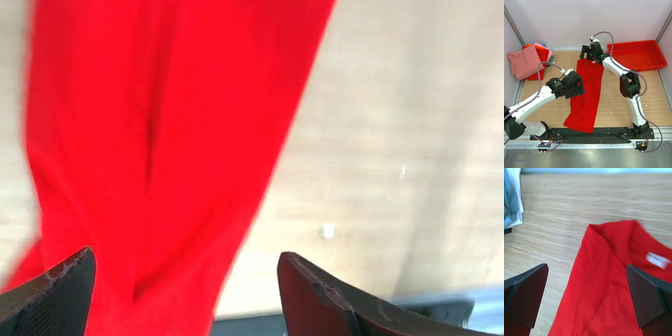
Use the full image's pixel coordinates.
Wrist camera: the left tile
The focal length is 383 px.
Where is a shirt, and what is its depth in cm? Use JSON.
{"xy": [168, 143], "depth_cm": 30.8}
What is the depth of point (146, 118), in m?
0.296
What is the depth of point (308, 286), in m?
0.113
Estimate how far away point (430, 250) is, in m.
0.462
